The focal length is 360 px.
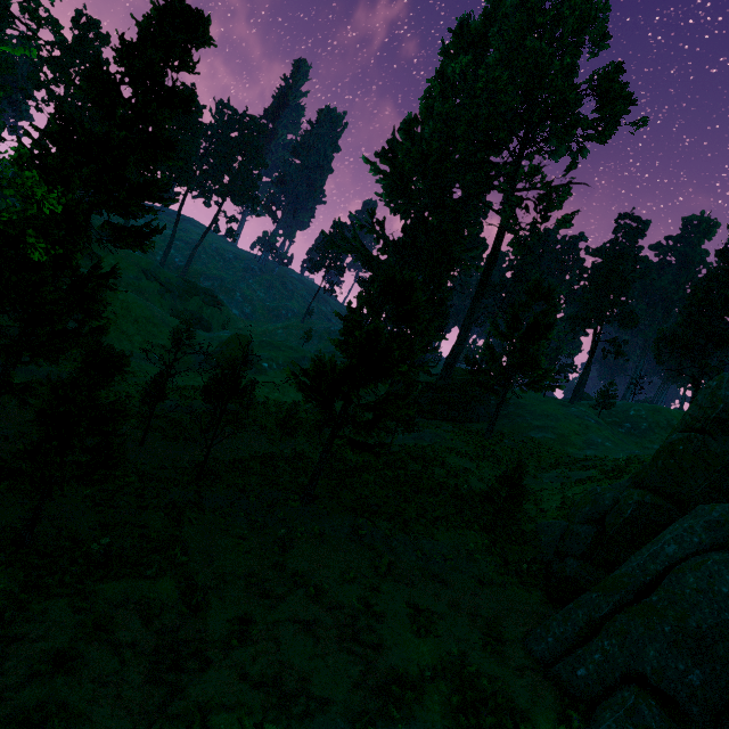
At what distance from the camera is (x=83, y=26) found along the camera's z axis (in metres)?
52.5

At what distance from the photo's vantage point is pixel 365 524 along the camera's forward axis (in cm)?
1498

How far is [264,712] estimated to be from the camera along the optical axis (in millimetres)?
7352

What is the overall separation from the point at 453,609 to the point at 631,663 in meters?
4.76

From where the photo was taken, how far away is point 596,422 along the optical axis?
44156 millimetres

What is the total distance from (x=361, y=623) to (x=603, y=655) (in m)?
6.49

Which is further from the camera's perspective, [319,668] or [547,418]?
[547,418]

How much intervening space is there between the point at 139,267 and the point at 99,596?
207 feet

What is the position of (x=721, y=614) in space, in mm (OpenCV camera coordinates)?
(8917, 6243, 9102)

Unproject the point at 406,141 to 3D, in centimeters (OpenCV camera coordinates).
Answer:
(592, -3171, 5191)

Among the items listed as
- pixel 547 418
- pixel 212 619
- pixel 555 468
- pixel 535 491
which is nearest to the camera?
pixel 212 619

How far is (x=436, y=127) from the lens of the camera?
4297 centimetres

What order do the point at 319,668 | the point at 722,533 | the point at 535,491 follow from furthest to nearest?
the point at 535,491
the point at 722,533
the point at 319,668

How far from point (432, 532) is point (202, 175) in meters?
77.3

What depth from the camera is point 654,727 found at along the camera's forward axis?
7.82 metres

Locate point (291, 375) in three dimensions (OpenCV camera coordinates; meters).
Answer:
(-2.93, 0.43, 14.52)

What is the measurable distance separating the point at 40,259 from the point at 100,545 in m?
9.50

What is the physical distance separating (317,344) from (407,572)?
2525 inches

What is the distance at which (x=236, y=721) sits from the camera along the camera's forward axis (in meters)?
7.05

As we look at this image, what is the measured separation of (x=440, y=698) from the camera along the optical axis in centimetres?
864

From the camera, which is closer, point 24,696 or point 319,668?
point 24,696

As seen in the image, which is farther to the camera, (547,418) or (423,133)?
(423,133)

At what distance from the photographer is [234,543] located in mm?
13484
